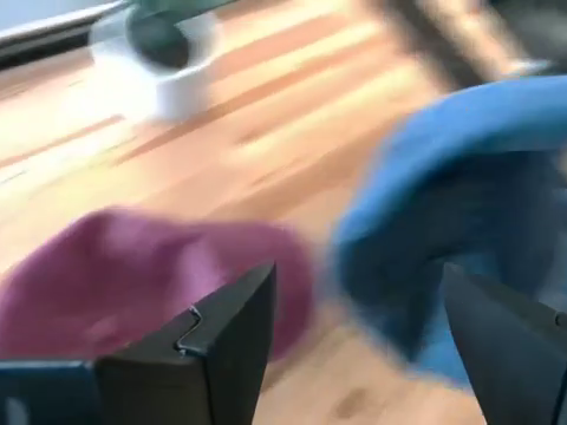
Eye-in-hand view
Q: how far away is the cloth located at [130, 266] from the camera in this shot
Answer in cm. No need to be exact. Reply in plain English.
A: I'd estimate 33 cm.
Q: how much do we shift the wrist sideways to center the fingers on the cloth located at [130, 266]
Answer in cm. No need to be exact. Reply in plain English.
A: Maybe 19 cm to the left.
